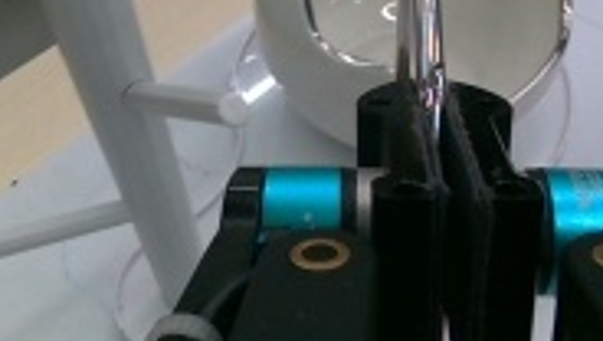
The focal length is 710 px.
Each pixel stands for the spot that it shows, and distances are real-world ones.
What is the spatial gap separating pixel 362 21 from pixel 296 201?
0.835 ft

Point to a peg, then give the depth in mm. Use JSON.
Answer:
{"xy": [185, 106], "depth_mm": 169}

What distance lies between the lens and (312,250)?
7.6cm

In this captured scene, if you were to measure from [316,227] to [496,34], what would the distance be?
26.2cm

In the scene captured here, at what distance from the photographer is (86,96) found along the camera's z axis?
18.6cm

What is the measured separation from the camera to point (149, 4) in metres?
0.434

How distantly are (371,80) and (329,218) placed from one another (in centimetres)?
17.2

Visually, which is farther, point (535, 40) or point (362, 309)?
point (535, 40)

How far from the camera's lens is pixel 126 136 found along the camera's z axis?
0.199m

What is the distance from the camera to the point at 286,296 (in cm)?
6.8

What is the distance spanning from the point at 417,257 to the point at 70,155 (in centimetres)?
29.3

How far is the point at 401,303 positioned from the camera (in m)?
0.083

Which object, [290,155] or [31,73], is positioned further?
[31,73]

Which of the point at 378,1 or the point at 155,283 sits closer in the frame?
the point at 155,283

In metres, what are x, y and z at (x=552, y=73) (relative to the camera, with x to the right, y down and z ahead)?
(0.101, -0.039, 0.278)

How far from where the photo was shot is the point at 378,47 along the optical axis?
33.0 centimetres

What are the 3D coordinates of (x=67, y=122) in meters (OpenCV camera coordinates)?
(-0.121, -0.026, 0.380)

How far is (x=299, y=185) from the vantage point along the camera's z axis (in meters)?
0.089
